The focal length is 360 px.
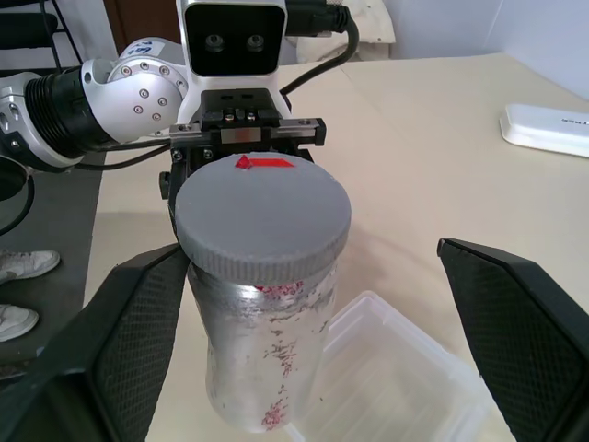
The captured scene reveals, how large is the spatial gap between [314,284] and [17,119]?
248 mm

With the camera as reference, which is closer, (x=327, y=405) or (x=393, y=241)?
(x=327, y=405)

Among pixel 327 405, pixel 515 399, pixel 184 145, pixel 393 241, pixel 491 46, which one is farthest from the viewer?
pixel 491 46

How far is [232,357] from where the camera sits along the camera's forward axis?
10.6cm

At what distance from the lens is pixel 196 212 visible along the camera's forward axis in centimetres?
9.2

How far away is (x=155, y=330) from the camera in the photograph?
7.3 centimetres

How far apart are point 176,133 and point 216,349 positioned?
97 millimetres

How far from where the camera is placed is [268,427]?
5.10 inches

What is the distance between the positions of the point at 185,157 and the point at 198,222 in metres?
0.083

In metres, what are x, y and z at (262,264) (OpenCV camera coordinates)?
(-0.006, 0.010, 0.081)

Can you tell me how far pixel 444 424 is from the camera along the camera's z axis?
236mm

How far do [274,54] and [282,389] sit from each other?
148 mm

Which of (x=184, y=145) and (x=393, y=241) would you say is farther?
(x=393, y=241)

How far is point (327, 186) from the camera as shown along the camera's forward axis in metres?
0.103

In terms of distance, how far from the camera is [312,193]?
0.100m

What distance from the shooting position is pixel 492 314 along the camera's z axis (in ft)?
0.255

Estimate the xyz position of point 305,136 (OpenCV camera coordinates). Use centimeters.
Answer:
(0.8, -4.0, 17.5)

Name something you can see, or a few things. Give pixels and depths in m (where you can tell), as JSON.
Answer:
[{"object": "grey lid", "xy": [264, 215], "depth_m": 0.092}, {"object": "clear box", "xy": [386, 387]}]
